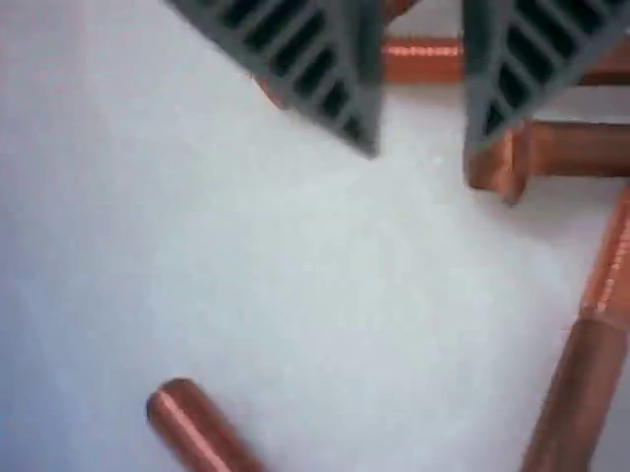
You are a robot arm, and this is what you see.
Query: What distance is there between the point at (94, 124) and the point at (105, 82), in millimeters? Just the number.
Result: 15
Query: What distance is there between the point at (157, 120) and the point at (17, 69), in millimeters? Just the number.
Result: 45
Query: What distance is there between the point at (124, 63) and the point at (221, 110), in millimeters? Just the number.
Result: 33
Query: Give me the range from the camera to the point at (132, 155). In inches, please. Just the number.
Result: 6.0
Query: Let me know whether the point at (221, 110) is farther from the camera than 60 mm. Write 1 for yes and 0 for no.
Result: 1
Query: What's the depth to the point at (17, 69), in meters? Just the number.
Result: 0.142
